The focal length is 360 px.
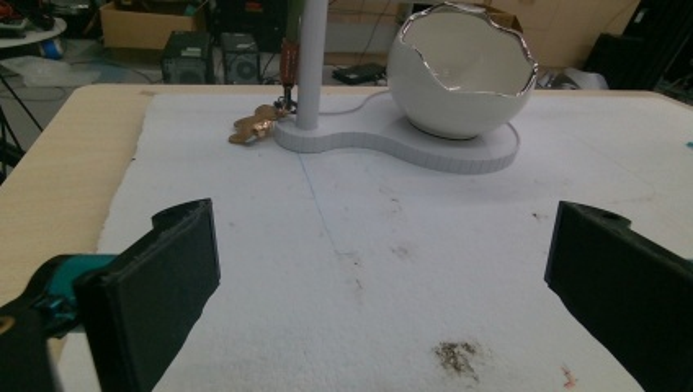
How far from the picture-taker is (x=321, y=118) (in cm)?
34.1

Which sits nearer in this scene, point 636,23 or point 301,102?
point 301,102

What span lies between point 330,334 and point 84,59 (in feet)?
8.660

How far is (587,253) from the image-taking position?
0.079m

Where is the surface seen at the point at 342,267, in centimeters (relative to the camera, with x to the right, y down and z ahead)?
(-0.2, 4.3, 21.1)

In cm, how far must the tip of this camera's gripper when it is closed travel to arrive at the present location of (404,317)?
9.9

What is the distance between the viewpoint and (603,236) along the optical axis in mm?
74

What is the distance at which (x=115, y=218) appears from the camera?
0.220 m

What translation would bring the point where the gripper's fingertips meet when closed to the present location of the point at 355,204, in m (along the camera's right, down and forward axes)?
(-0.003, 0.001, 0.149)

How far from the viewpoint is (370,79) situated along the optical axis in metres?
2.271

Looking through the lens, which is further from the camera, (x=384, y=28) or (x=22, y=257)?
(x=384, y=28)

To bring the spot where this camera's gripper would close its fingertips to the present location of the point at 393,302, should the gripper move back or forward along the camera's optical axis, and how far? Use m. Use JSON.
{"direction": "forward", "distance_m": 0.083}

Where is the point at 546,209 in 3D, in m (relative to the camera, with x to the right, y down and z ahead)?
(0.165, 0.013, 0.287)

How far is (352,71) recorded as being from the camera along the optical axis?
234.0 cm

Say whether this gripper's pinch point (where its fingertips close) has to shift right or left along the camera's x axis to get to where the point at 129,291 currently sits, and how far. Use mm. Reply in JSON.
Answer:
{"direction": "left", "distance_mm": 46}

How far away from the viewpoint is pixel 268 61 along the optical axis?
232.4 cm

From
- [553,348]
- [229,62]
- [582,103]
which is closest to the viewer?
[553,348]

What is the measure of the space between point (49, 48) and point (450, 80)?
8.617 ft

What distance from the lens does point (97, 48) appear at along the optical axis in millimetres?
2297

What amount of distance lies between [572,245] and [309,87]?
0.255 meters

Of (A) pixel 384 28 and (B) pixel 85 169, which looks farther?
(A) pixel 384 28

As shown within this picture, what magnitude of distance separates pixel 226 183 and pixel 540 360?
0.225 metres

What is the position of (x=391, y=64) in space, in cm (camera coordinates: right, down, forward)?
(4.3, -12.0, 32.5)

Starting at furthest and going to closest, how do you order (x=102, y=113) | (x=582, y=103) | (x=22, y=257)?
1. (x=582, y=103)
2. (x=102, y=113)
3. (x=22, y=257)

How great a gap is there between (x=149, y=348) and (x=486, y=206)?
0.866 ft

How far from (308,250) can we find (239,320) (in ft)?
0.196

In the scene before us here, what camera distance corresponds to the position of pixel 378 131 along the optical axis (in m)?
0.332
